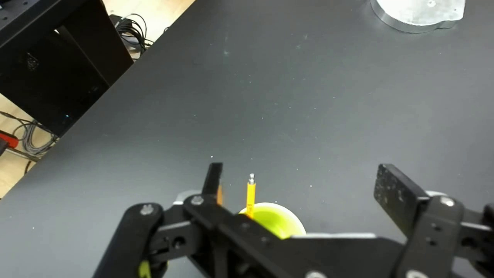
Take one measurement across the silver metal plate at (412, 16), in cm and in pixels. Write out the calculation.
Physical size ≈ 15.1 cm
Opposite edges: (378, 16), (462, 16)
Size in pixels = 462 - 378 = 84 px
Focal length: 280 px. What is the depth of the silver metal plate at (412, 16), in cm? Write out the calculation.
Depth = focal length · physical size / size in pixels = 280 · 15.1 / 84 = 50.3 cm
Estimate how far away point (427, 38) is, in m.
0.516
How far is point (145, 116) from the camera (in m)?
0.442
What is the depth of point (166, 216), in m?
0.112
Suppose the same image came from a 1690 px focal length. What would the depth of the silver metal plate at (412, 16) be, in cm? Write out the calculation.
Depth = focal length · physical size / size in pixels = 1690 · 15.1 / 84 = 303.8 cm
